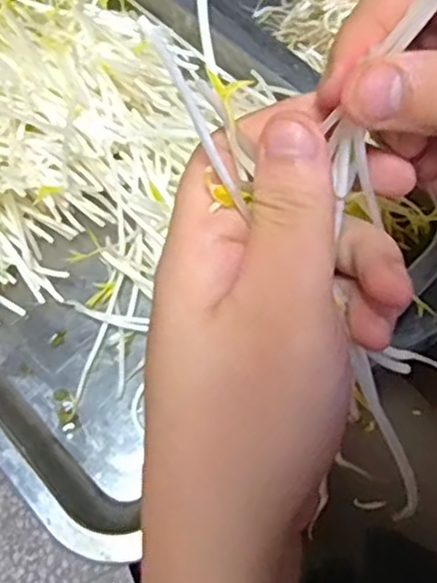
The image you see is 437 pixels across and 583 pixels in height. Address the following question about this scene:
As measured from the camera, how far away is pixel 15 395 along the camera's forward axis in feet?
1.21

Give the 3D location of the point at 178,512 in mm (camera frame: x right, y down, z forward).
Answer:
(-12, 59, 197)

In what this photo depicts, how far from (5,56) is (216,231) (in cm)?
25.1

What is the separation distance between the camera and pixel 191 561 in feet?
0.64

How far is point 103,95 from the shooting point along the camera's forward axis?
0.40 m

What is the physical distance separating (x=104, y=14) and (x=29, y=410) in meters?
0.25

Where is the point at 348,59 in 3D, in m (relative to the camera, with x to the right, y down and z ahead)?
(0.036, -0.066, 0.199)

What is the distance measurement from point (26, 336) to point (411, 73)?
267 millimetres

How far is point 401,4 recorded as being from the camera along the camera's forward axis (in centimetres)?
19.6

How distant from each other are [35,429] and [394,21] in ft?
0.85

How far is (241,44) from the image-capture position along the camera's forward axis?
1.343ft

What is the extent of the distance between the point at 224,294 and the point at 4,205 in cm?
23.8

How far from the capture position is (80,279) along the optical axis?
1.309ft

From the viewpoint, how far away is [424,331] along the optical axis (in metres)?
0.41

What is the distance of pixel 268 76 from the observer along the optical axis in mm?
403

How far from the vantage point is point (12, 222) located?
394 mm

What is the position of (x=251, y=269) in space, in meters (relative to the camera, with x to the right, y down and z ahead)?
(0.009, -0.007, 0.196)
